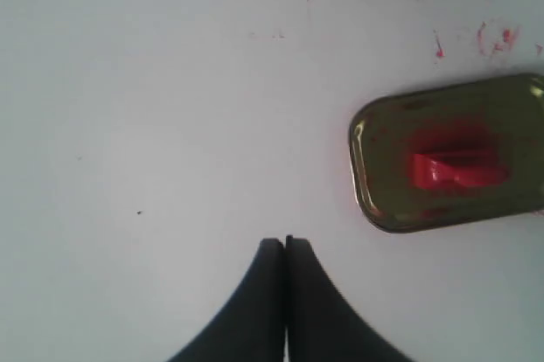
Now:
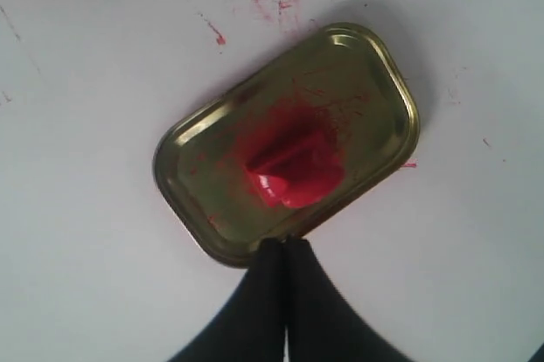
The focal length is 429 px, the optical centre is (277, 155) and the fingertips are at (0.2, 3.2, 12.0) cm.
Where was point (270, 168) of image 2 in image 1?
[441, 158]
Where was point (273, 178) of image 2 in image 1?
[442, 165]
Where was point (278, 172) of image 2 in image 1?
[447, 162]
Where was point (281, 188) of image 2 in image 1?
[445, 175]
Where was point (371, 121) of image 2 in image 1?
[531, 163]
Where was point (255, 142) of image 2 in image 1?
[431, 138]
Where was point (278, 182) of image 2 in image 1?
[445, 169]
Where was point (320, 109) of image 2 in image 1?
[493, 135]
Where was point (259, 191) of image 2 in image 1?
[420, 174]
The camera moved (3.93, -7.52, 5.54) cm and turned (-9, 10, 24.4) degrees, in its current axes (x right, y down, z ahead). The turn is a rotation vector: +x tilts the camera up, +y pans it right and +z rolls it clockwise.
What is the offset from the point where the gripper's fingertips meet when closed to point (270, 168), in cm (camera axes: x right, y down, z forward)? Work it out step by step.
Same point in image 1: (441, 158)
Lens distortion: small
With the camera's turn undone = (441, 158) rotated by (9, -10, -24.4) degrees = (338, 42)
Shift in y = 42 - 168 = -126 px
Pixels from centre = 42 - 155 = -113 px
Depth = (focal length × move down - pixels from centre × move ahead) / shift = (429 × (-7.52) - (-113) × 5.54) / (-126) = (-3226.08 - (-626.02)) / (-126) = -2600.06 / (-126) = 20.6 cm
Right of the camera = (x - centre x) × depth / focal length = (270 - 277) × 20.6 / 429 = -0.3 cm
Down from the camera = (y - centre y) × depth / focal length = (168 - 155) × 20.6 / 429 = 0.6 cm
Offset = (right, down, depth) - fingertips = (-0.3, 0.6, 20.6) - (0.2, 3.2, 12.0) = (-0.5, -2.6, 8.6) cm
Would closing now pinch that exact spot? no
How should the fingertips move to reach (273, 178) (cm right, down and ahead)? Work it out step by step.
Same point in image 1: (442, 165)
Lens distortion: small
With the camera's turn undone = (442, 165) rotated by (9, -10, -24.4) degrees = (341, 48)
Shift in y = 48 - 178 = -130 px
Pixels from centre = 48 - 155 = -107 px
Depth = (focal length × move down - pixels from centre × move ahead) / shift = (429 × (-7.52) - (-107) × 5.54) / (-130) = (-3226.08 - (-592.78)) / (-130) = -2633.3 / (-130) = 20.3 cm
Right of the camera = (x - centre x) × depth / focal length = (273 - 277) × 20.3 / 429 = -0.2 cm
Down from the camera = (y - centre y) × depth / focal length = (178 - 155) × 20.3 / 429 = 1.1 cm
Offset = (right, down, depth) - fingertips = (-0.2, 1.1, 20.3) - (0.2, 3.2, 12.0) = (-0.4, -2.1, 8.3) cm
Would closing now pinch that exact spot? no
